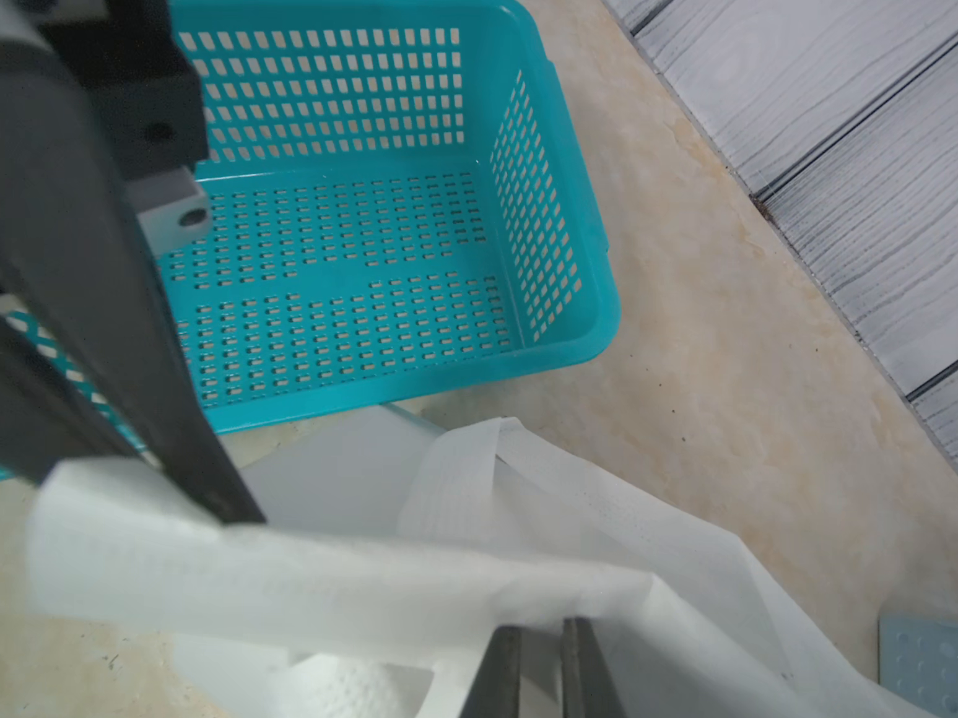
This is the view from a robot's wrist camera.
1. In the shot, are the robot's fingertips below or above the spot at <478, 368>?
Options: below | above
below
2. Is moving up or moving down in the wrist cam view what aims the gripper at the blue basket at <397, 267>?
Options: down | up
up
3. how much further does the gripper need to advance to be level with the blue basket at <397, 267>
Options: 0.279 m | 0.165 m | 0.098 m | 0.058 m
0.279 m
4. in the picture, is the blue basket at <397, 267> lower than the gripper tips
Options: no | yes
no
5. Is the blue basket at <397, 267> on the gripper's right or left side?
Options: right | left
left
